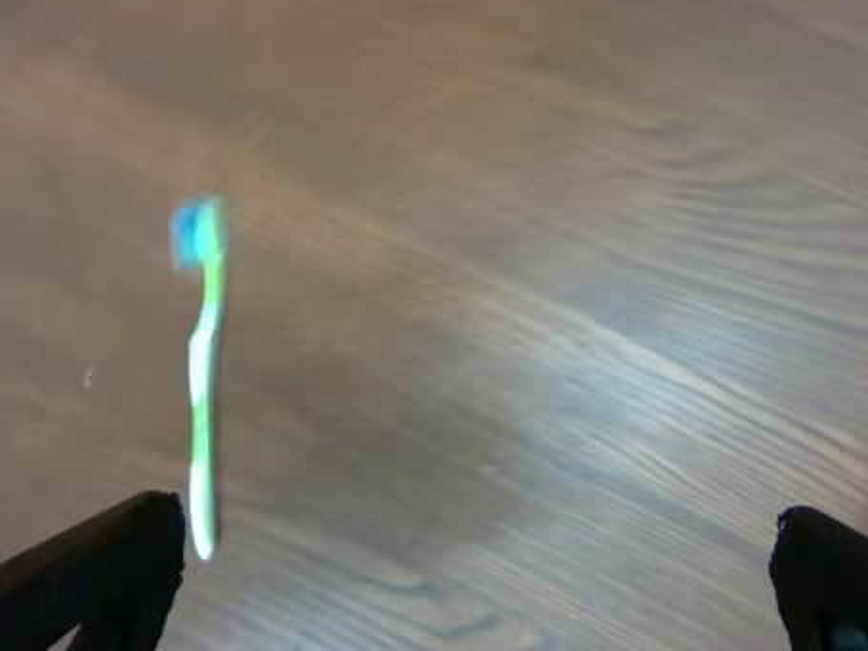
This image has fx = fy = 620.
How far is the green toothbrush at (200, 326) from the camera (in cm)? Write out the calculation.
Real size ≈ 19.4 cm
Endpoints: (200, 199), (200, 556)
Apparent size = 556 - 199 = 357 px
Depth = focal length × real size / apparent size = 620 × 19.4 / 357 = 33.7 cm
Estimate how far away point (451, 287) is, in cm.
34.2
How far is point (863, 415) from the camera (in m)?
0.33
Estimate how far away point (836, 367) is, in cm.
33.6
